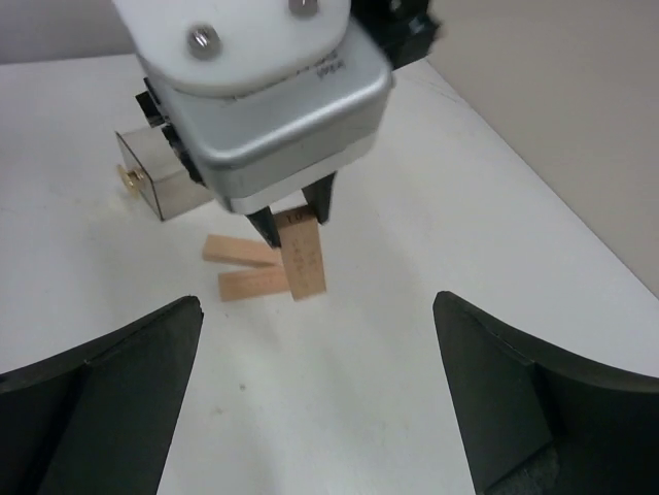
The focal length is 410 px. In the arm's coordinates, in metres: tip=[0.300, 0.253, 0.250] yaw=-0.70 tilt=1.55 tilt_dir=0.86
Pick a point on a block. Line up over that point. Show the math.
Block: pixel (220, 248)
Where the gripper would land: (317, 303)
Gap right in the image ≈ -0.069 m
Gap up in the image ≈ 0.183 m
Image right, in the arm's axes = (cos(yaw), sin(yaw)) = (cos(-0.70), sin(-0.70)) = (0.765, -0.644)
Image up, in the arm's axes = (-sin(yaw), cos(yaw)) = (0.644, 0.765)
Move = gap right × image right + gap up × image up = -0.069 × (0.765, -0.644) + 0.183 × (0.644, 0.765) = (0.065, 0.184) m
Goal = tip + move = (0.300, 0.253) + (0.065, 0.184) = (0.365, 0.437) m
Length of the move = √(0.065² + 0.184²) = 0.195 m
Already lined up (within 0.02 m)? 0.195 ≥ 0.02, so no
